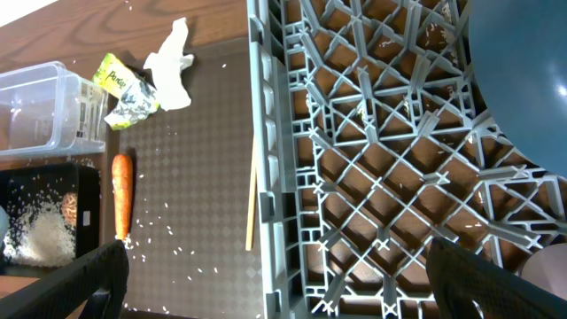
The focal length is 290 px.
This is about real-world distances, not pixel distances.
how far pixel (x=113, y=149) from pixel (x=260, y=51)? 13.2 inches.
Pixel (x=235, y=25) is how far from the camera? 17.1 inches.
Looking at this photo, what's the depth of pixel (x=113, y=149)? 19.2 inches.
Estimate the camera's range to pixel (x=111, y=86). 19.0 inches.
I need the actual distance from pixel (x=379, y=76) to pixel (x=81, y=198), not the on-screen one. 19.0 inches.
